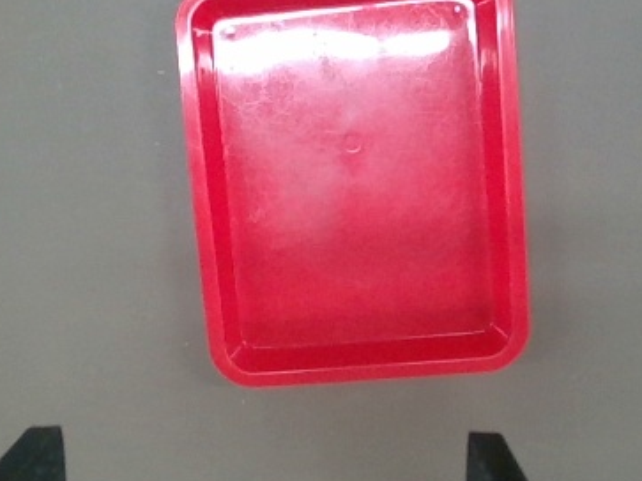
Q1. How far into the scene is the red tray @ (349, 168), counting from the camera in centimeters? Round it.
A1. 57 centimetres

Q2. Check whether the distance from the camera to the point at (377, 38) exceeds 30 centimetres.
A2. yes

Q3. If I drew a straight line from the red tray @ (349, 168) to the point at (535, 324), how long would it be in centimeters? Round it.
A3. 21 centimetres

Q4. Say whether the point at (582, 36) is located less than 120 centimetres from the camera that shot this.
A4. yes

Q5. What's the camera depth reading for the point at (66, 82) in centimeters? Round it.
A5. 57 centimetres

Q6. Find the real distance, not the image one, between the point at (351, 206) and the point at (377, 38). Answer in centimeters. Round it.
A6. 14 centimetres

